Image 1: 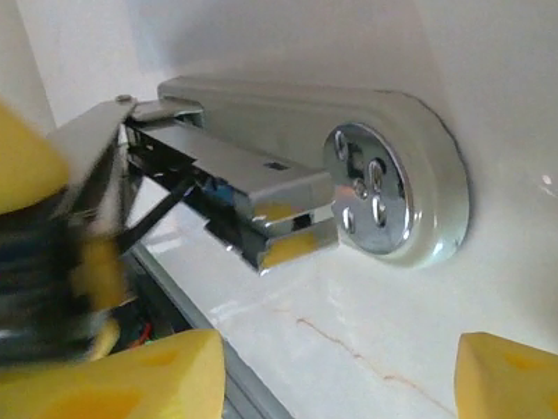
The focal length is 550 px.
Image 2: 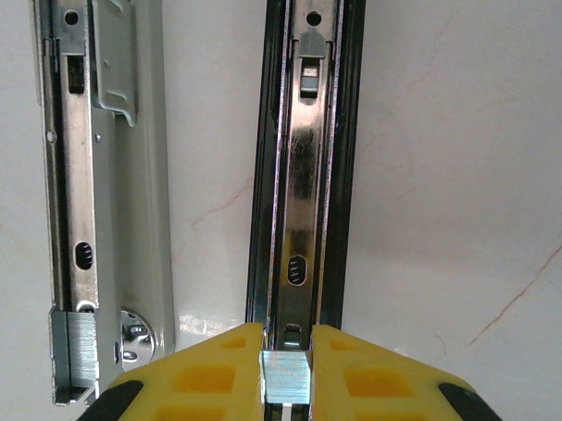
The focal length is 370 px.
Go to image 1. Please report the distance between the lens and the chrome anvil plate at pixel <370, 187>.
about 10.7 cm
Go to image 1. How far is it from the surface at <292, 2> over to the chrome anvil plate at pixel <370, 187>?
about 5.1 cm
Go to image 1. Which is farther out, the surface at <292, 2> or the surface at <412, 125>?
the surface at <292, 2>
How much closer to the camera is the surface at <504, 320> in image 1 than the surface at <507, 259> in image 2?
2.6 cm
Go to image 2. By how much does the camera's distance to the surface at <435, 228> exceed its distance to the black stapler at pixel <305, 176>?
about 2.8 cm
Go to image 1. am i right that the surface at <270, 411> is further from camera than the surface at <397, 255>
yes
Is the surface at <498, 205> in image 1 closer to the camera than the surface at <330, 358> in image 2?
no
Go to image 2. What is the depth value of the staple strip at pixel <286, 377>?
about 9.6 cm
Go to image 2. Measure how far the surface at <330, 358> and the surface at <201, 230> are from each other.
about 8.1 cm
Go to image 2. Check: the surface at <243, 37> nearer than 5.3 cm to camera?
no
